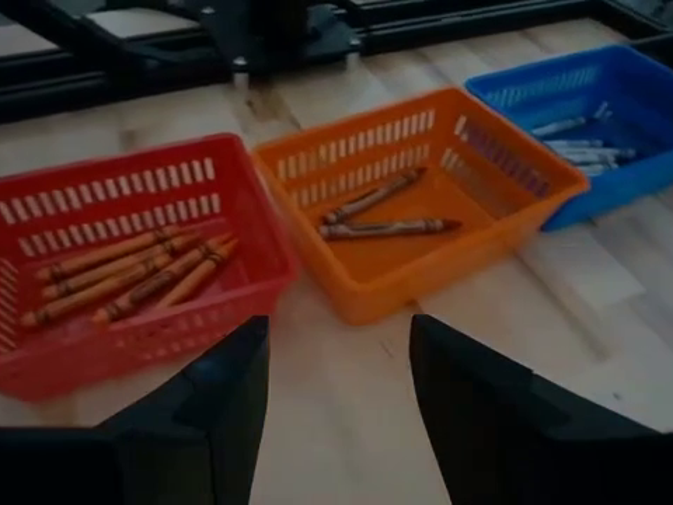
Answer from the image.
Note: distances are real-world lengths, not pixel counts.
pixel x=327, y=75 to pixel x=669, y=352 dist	326 mm
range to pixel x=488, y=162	296 mm
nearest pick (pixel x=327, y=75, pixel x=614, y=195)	pixel x=614, y=195
